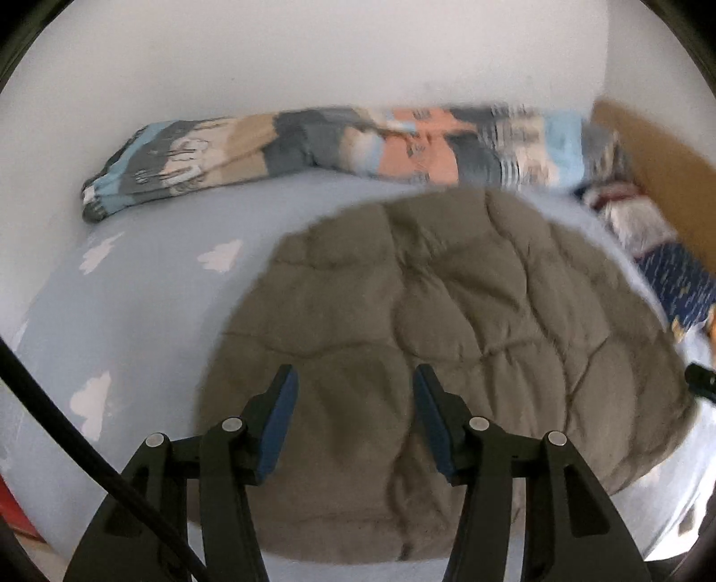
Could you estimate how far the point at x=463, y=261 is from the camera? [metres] About 0.202 m.
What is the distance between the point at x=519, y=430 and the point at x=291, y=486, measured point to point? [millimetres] Estimated: 138 mm.
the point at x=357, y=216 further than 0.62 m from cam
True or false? false
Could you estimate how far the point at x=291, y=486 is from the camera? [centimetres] 12.9 cm.
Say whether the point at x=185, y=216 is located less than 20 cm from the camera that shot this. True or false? false
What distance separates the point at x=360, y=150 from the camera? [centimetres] About 53.8 cm from the camera.
